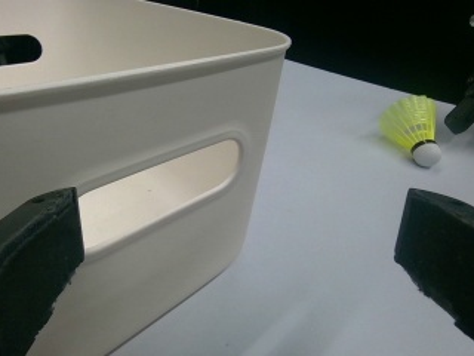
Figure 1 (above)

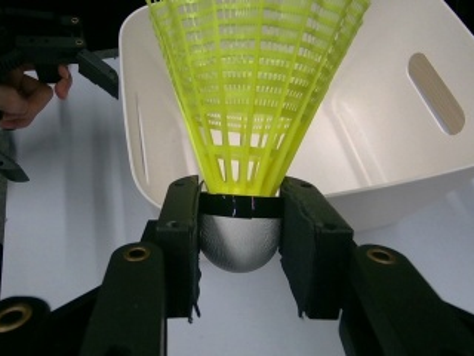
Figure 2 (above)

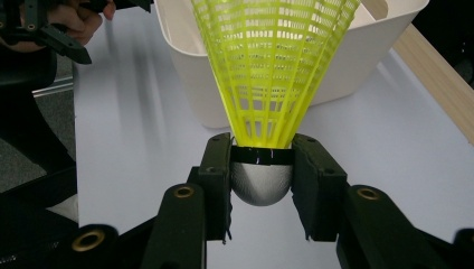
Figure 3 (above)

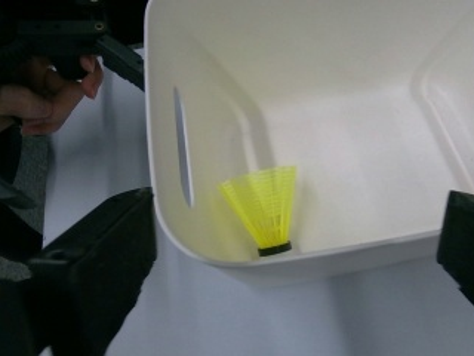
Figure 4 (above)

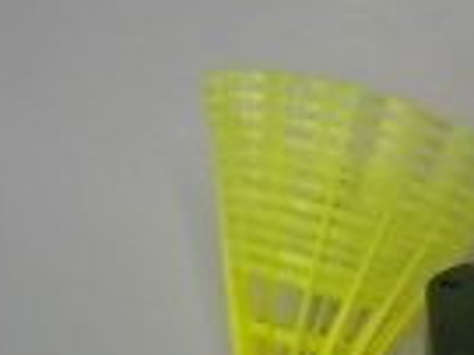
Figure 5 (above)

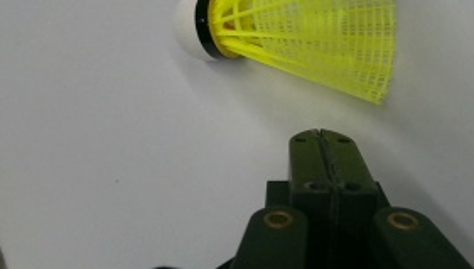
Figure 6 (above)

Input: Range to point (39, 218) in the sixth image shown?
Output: 156 mm
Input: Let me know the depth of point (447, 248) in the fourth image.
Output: 84 mm
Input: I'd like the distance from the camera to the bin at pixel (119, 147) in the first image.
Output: 103 mm
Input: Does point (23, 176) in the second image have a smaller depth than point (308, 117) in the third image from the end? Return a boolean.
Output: true
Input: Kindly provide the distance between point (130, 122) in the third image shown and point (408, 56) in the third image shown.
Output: 473 mm
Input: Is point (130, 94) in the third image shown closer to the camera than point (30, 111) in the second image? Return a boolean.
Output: false
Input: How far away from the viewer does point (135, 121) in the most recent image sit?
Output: 157 mm
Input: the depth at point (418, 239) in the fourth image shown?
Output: 101 mm
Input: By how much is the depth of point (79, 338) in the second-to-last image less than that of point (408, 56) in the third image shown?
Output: 232 mm
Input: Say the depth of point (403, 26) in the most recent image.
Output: 134 mm
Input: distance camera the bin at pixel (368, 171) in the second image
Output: 361 mm
